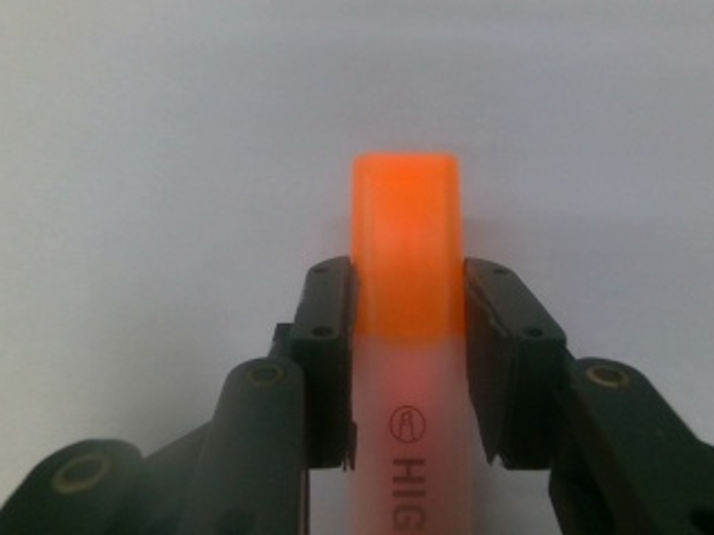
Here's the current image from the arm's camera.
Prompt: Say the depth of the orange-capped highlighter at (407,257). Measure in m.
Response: 0.083

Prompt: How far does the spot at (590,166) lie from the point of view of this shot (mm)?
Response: 131

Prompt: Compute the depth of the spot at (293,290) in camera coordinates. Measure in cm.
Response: 12.7

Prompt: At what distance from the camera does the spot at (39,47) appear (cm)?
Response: 15.1

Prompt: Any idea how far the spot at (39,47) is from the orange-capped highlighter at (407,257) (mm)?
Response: 144

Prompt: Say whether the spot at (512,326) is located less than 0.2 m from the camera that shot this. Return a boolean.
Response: True

